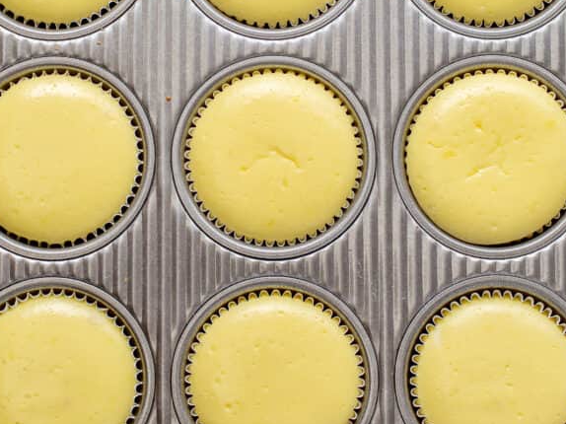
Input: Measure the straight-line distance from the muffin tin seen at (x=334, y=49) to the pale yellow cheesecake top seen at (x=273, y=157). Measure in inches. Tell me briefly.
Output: Roughly 1.9 in.
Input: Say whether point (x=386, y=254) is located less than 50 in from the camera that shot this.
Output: Yes
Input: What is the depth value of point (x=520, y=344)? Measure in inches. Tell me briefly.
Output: 22.7 in, roughly.
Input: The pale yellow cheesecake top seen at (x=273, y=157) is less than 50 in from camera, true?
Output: Yes
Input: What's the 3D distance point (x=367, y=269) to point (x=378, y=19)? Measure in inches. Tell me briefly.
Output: 3.8 in
